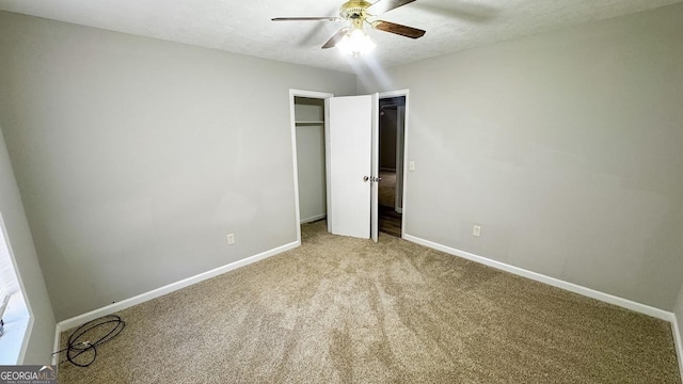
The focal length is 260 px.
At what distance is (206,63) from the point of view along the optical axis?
2.46 metres

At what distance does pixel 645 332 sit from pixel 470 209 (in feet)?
5.11

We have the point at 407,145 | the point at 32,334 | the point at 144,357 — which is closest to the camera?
the point at 32,334

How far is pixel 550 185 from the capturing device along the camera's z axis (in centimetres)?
242

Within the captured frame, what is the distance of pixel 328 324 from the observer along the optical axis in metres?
2.07

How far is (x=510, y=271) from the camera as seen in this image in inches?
109

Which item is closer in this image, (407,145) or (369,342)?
(369,342)

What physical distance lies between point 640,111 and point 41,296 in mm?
4522

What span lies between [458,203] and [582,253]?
3.78 ft

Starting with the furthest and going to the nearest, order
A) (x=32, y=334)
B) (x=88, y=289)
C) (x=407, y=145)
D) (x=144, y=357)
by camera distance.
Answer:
(x=407, y=145)
(x=88, y=289)
(x=144, y=357)
(x=32, y=334)

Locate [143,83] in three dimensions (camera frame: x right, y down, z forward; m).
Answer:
(-1.65, -0.90, 2.17)

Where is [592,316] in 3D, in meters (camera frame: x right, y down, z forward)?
(2.04, 1.01, 2.12)

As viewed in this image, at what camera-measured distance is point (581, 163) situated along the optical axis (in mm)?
2240

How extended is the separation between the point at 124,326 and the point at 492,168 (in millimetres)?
3661

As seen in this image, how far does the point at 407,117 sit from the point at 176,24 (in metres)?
2.51

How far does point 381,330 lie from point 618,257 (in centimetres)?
210

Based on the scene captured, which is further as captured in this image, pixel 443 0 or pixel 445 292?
pixel 445 292

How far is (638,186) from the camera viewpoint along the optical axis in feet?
6.68

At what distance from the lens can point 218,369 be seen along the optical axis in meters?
1.71

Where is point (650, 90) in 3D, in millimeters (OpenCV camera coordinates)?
(2264, -747, 1907)

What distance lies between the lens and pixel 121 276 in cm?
227

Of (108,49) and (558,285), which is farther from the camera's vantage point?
(558,285)

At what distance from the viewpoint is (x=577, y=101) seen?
218 centimetres
